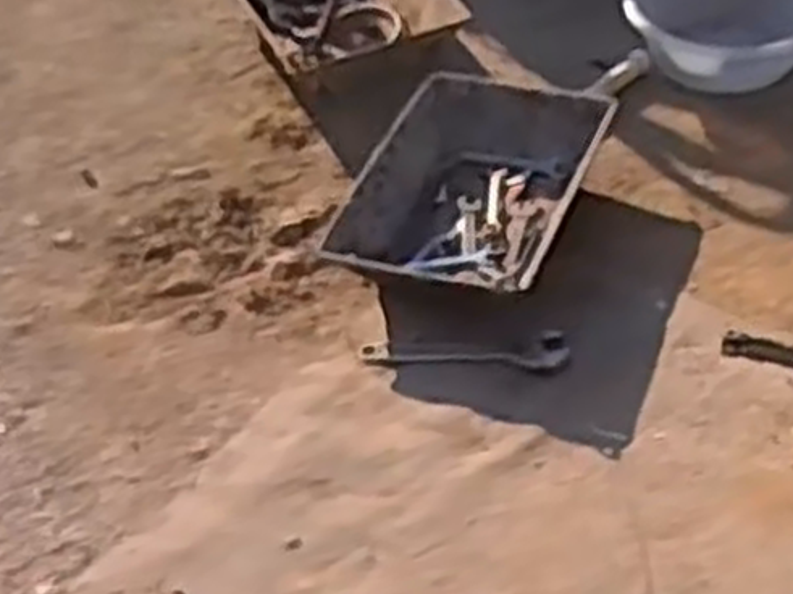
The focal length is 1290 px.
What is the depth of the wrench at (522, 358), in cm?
181.6
